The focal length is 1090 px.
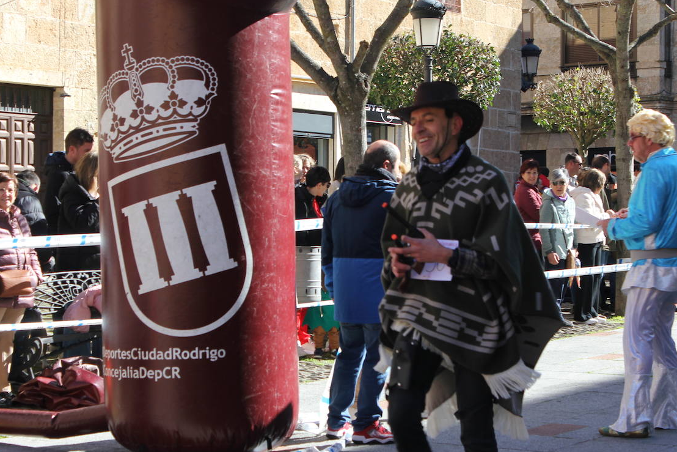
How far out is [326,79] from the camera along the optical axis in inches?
491

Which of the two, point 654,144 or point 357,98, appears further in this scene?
point 357,98

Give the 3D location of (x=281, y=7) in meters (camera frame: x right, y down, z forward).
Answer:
(-0.31, -1.19, 5.95)

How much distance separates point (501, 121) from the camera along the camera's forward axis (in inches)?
925

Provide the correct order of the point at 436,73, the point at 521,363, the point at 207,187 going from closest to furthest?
the point at 521,363
the point at 207,187
the point at 436,73

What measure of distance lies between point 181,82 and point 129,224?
801 millimetres

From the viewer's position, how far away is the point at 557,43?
131ft

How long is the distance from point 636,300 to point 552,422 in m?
1.03

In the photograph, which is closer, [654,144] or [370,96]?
[654,144]

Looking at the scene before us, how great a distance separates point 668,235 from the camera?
21.6 feet

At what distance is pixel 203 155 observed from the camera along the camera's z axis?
566 cm

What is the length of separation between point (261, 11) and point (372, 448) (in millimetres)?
2637

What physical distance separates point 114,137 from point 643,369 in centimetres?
346

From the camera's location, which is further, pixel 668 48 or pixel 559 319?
pixel 668 48

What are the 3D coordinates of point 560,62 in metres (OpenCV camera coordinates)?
(8.12, -5.99, 39.76)

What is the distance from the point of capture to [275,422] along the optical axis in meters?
5.95

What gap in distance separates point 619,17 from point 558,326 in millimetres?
10252

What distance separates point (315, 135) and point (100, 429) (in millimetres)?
14148

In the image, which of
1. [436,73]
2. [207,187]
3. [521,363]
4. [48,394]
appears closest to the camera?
[521,363]

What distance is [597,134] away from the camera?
33.0 metres

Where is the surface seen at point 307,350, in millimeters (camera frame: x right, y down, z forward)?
(-301, 1194, 10381)

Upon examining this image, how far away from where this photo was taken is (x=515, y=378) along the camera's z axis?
14.4 ft

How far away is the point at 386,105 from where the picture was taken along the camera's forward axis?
20333 mm
